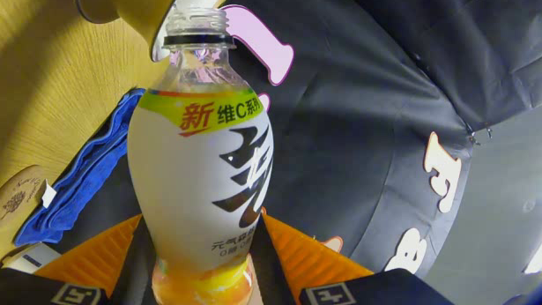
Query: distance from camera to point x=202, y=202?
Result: 3.9 inches
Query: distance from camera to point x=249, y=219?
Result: 4.6 inches
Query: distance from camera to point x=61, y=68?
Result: 4.7 inches
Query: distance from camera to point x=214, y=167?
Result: 3.7 inches
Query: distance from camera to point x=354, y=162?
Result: 30.6 inches
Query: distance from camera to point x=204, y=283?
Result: 4.7 inches
